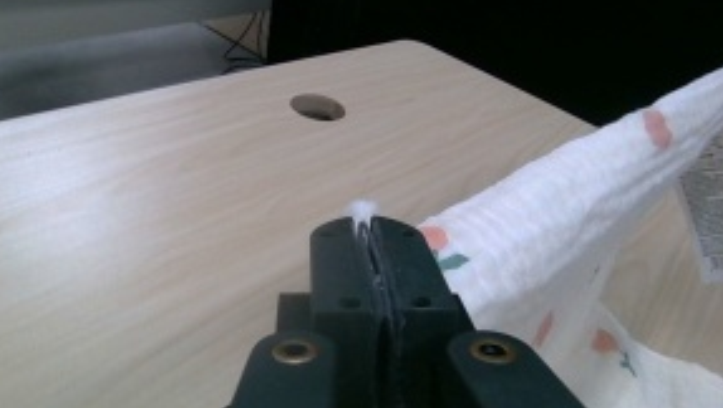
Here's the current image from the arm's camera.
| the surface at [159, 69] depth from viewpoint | 73.5 inches |
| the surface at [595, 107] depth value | 44.9 inches |
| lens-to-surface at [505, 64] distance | 49.5 inches |
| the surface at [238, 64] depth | 80.2 inches |
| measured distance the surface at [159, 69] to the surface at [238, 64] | 11.7 inches |
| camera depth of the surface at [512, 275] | 4.7 inches |
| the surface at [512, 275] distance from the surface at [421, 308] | 1.9 inches |
